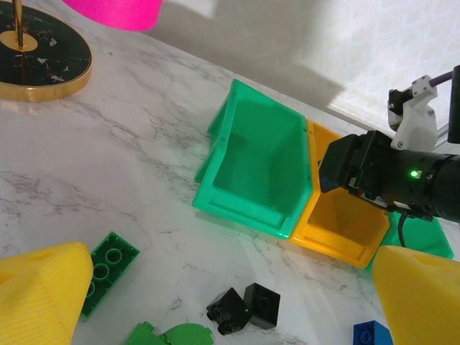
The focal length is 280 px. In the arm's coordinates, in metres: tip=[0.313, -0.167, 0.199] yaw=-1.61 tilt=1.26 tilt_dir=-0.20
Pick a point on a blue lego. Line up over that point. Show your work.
Blue lego: pixel (368, 333)
Spot straight below the gripper: (129, 336)
Offset right in the picture ≈ 0.262 m
Offset up in the picture ≈ 0.028 m
Picture right, in the arm's axes = (cos(yaw), sin(yaw)) = (cos(-1.61), sin(-1.61)) = (-0.039, -0.999)
Picture up, in the arm's axes = (-sin(yaw), cos(yaw)) = (0.999, -0.039)
Move = offset right · picture right + offset up · picture up = 0.262 · (-0.039, -0.999) + 0.028 · (0.999, -0.039) = (0.018, -0.263) m
Goal = tip + move = (0.313, -0.167) + (0.018, -0.263) = (0.331, -0.430) m
Length of the move = √(0.018² + (-0.263)²) = 0.264 m
Lined up to begin with (within 0.02 m)? 0.264 ≥ 0.02, so no
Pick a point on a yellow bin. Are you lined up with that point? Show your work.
Yellow bin: pixel (339, 226)
Spot straight below the gripper: (129, 336)
Offset right in the picture ≈ 0.263 m
Offset up in the picture ≈ 0.167 m
Picture right, in the arm's axes = (cos(yaw), sin(yaw)) = (cos(-1.61), sin(-1.61)) = (-0.039, -0.999)
Picture up, in the arm's axes = (-sin(yaw), cos(yaw)) = (0.999, -0.039)
Move = offset right · picture right + offset up · picture up = 0.263 · (-0.039, -0.999) + 0.167 · (0.999, -0.039) = (0.157, -0.269) m
Goal = tip + move = (0.313, -0.167) + (0.157, -0.269) = (0.470, -0.436) m
Length of the move = √(0.157² + (-0.269)²) = 0.311 m
Lined up (within 0.02 m)? 0.311 ≥ 0.02, so no
